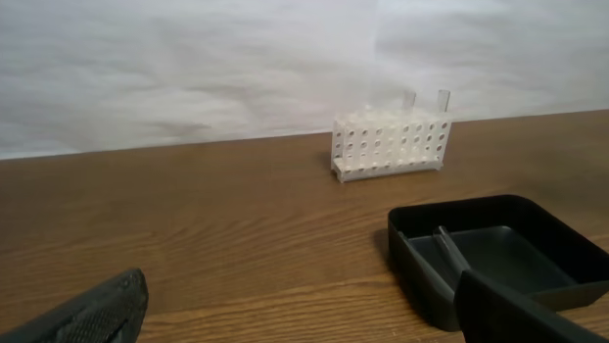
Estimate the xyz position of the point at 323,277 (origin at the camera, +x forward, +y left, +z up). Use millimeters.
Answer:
(327, -20, -109)

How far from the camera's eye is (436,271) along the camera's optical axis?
13.08 inches

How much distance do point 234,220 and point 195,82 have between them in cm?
28.5

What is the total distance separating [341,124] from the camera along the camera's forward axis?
468 millimetres

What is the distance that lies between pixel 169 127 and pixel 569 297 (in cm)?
60.5

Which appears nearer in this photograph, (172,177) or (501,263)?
(501,263)

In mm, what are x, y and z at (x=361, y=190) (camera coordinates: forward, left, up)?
(474, -85, -28)

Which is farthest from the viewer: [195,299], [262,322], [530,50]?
[530,50]

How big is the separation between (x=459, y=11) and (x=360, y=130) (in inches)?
13.87

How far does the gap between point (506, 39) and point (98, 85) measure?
2.573ft

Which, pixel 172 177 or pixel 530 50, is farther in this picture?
pixel 530 50

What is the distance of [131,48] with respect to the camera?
509 millimetres

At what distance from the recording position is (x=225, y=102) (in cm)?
58.7

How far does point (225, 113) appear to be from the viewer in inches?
23.51

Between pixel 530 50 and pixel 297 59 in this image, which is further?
pixel 530 50

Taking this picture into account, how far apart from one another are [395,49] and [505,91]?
30.5 centimetres

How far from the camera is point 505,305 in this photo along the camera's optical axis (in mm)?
75

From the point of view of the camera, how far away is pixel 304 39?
0.564 m

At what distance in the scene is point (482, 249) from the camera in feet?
1.187

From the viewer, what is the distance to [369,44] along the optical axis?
59.6 cm

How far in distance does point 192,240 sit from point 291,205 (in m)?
0.137

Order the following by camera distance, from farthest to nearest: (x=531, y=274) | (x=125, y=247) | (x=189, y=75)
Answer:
(x=189, y=75) > (x=125, y=247) > (x=531, y=274)

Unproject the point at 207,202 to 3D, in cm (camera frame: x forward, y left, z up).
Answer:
(44.1, 13.6, -4.3)
